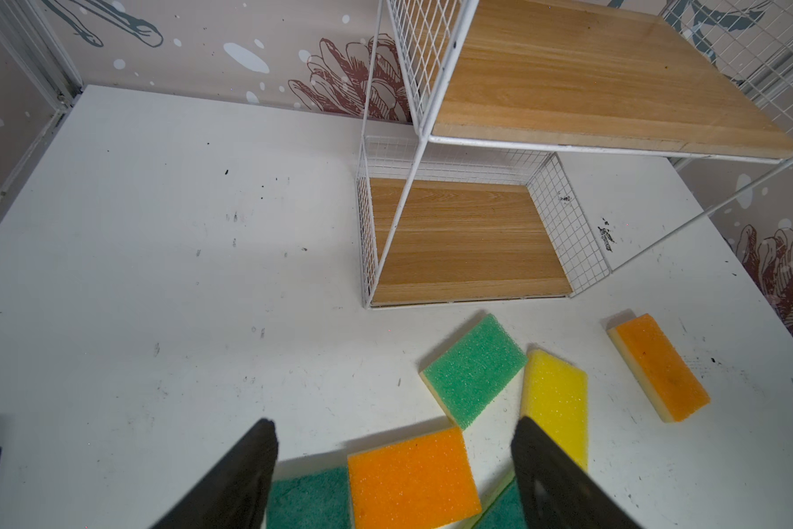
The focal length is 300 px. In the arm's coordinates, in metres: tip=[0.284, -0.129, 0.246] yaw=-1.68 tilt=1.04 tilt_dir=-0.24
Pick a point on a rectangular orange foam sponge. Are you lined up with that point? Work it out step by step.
Rectangular orange foam sponge: at (413, 491)
Spot straight below the gripper: (338, 451)
Offset right in the image ≈ 0.070 m
Offset up in the image ≈ -0.030 m
Image right, in the arm's axes = (cos(yaw), sin(yaw)) = (cos(-1.68), sin(-1.68)) = (-0.109, -0.994)
Image up, in the arm's axes = (-sin(yaw), cos(yaw)) = (0.994, -0.109)
Move = offset right × image right + offset up × image up = 0.070 × (-0.109, -0.994) + (-0.030) × (0.994, -0.109) = (-0.037, -0.066) m
Goal = tip + move = (0.284, -0.129) + (-0.037, -0.066) = (0.247, -0.195) m
Length of the move = √((-0.037)² + (-0.066)²) = 0.076 m
Lined up (within 0.02 m)? 0.076 ≥ 0.02, so no
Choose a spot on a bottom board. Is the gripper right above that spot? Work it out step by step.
Bottom board: at (472, 248)
Spot straight below the gripper: (338, 451)
Offset right in the image ≈ 0.167 m
Offset up in the image ≈ 0.231 m
Image right, in the arm's axes = (cos(yaw), sin(yaw)) = (cos(-1.68), sin(-1.68)) = (-0.109, -0.994)
Image up, in the arm's axes = (-sin(yaw), cos(yaw)) = (0.994, -0.109)
Move = offset right × image right + offset up × image up = 0.167 × (-0.109, -0.994) + 0.231 × (0.994, -0.109) = (0.211, -0.191) m
Goal = tip + move = (0.284, -0.129) + (0.211, -0.191) = (0.495, -0.320) m
Length of the move = √(0.211² + (-0.191)²) = 0.285 m
Lined up (within 0.02 m)? 0.285 ≥ 0.02, so no
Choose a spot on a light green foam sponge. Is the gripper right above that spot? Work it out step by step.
Light green foam sponge: at (475, 369)
Spot straight below the gripper: (338, 451)
Offset right in the image ≈ 0.145 m
Offset up in the image ≈ 0.074 m
Image right, in the arm's axes = (cos(yaw), sin(yaw)) = (cos(-1.68), sin(-1.68)) = (-0.109, -0.994)
Image up, in the arm's axes = (-sin(yaw), cos(yaw)) = (0.994, -0.109)
Move = offset right × image right + offset up × image up = 0.145 × (-0.109, -0.994) + 0.074 × (0.994, -0.109) = (0.058, -0.152) m
Goal = tip + move = (0.284, -0.129) + (0.058, -0.152) = (0.342, -0.281) m
Length of the move = √(0.058² + (-0.152)²) = 0.163 m
Lined up (within 0.02 m)? 0.163 ≥ 0.02, so no
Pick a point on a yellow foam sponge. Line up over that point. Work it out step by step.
Yellow foam sponge: at (555, 405)
Spot straight below the gripper: (338, 451)
Offset right in the image ≈ 0.236 m
Offset up in the image ≈ 0.040 m
Image right, in the arm's axes = (cos(yaw), sin(yaw)) = (cos(-1.68), sin(-1.68)) = (-0.109, -0.994)
Image up, in the arm's axes = (-sin(yaw), cos(yaw)) = (0.994, -0.109)
Move = offset right × image right + offset up × image up = 0.236 × (-0.109, -0.994) + 0.040 × (0.994, -0.109) = (0.014, -0.239) m
Goal = tip + move = (0.284, -0.129) + (0.014, -0.239) = (0.298, -0.368) m
Length of the move = √(0.014² + (-0.239)²) = 0.239 m
Lined up before moving (within 0.02 m)? 0.239 ≥ 0.02, so no
